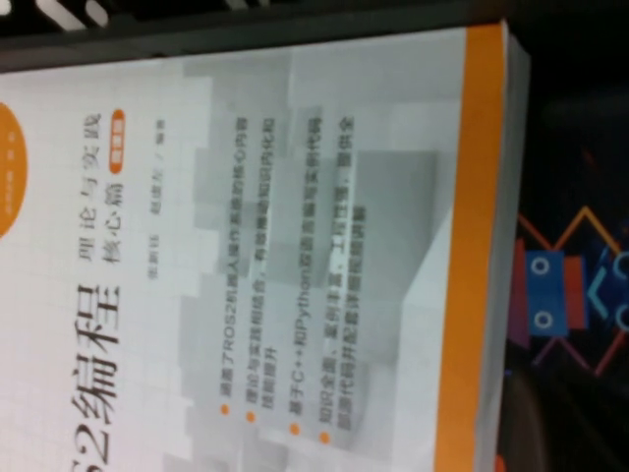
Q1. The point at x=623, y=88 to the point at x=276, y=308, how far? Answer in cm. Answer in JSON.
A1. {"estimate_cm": 9.1}

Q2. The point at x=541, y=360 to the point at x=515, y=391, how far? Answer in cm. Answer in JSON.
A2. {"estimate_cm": 3.4}

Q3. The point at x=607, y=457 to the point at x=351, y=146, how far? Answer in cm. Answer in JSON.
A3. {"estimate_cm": 7.4}

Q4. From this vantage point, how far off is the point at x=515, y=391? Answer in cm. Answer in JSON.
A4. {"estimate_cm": 10.9}

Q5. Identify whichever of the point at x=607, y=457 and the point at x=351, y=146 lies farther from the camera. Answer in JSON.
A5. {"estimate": "point at x=351, y=146"}

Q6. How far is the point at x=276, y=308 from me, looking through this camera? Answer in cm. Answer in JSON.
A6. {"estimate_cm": 13.5}

